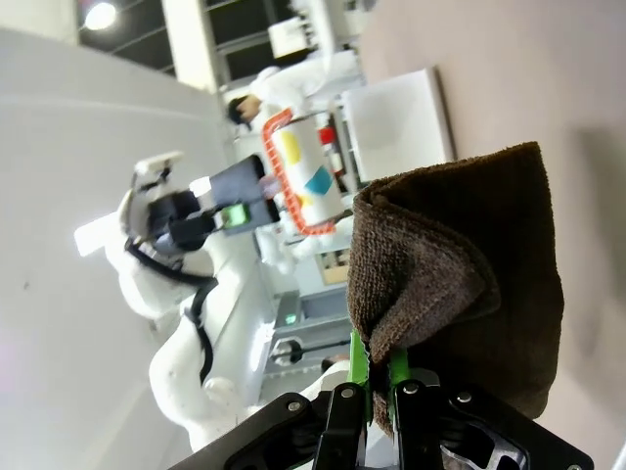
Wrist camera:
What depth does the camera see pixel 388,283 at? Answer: About 0.12 metres.
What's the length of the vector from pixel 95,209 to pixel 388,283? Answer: About 2.54 metres.
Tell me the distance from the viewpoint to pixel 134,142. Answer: About 2.79 metres.
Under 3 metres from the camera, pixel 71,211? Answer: Yes.
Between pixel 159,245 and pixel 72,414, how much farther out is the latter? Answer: About 1.06 metres.
